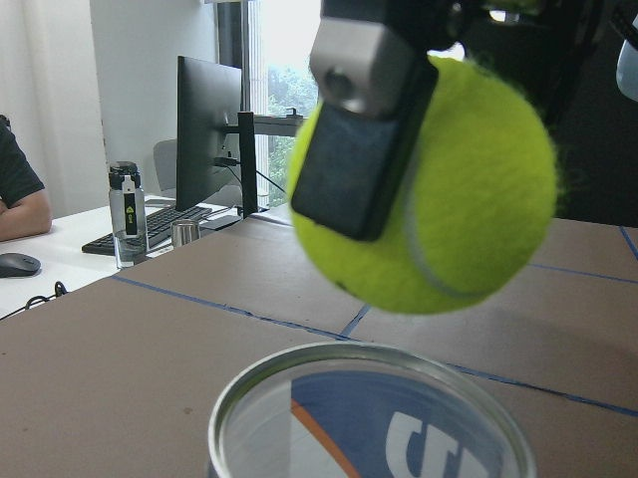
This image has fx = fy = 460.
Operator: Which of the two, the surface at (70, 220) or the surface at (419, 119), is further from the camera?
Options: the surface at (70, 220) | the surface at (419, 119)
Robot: the surface at (70, 220)
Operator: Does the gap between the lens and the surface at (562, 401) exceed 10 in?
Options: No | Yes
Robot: Yes
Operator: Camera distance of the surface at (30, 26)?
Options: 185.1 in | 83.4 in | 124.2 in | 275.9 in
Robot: 83.4 in
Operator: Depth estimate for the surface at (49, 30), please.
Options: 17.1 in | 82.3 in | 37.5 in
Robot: 82.3 in
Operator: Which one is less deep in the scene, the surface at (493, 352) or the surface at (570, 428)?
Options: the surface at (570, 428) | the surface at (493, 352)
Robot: the surface at (570, 428)
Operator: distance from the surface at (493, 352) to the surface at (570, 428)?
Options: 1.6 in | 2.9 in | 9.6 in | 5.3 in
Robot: 5.3 in
